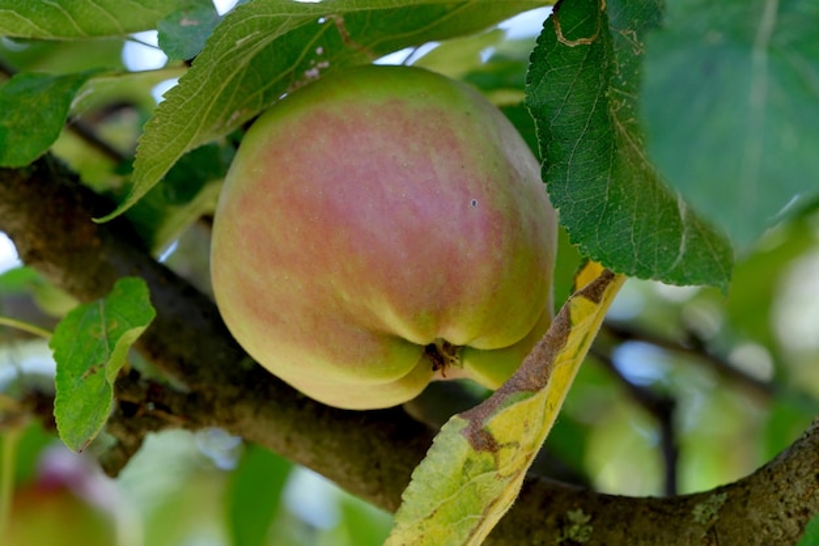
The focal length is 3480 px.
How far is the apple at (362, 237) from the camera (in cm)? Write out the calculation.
Opposite edges: (212, 237), (556, 237)
Physical span: about 6.8 cm
Apparent span = 556 - 212 = 344 px
Depth = focal length * physical span / apparent span = 3480 * 6.8 / 344 = 68.8 cm
